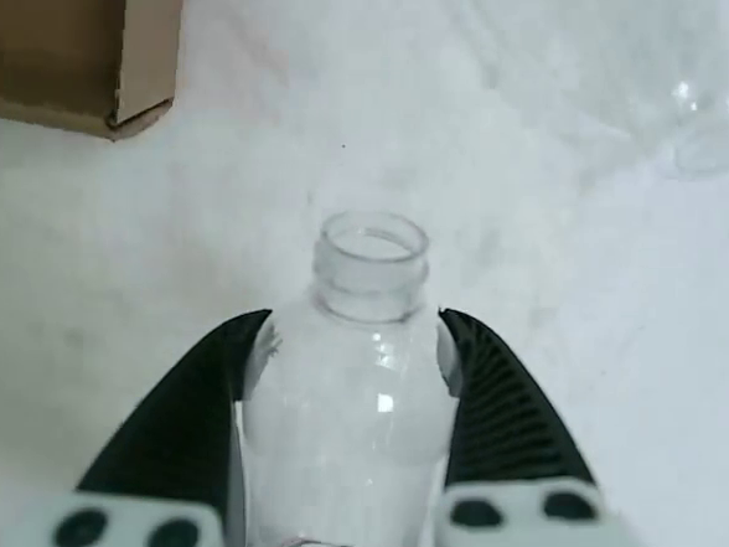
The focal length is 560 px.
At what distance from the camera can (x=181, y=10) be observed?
0.583ft

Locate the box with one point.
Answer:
[127,58]

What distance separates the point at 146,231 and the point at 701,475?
250 mm

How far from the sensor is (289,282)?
21.4 cm

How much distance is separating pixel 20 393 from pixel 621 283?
0.814 feet

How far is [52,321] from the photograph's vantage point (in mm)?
224

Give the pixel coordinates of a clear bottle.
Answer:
(361, 404)

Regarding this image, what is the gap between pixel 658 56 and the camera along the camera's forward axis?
0.18m

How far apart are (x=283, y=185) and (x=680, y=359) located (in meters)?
0.17

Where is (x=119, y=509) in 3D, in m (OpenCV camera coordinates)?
(-0.033, 0.032, 0.077)

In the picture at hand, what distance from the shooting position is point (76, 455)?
0.816ft

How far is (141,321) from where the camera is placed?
0.22m

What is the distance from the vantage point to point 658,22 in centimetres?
17.7

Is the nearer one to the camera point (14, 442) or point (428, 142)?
point (428, 142)

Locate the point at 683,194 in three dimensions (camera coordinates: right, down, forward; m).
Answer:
(0.113, -0.028, 0.196)

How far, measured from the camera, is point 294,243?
0.21 metres

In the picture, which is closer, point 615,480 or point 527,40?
point 527,40

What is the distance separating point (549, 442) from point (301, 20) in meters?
0.15
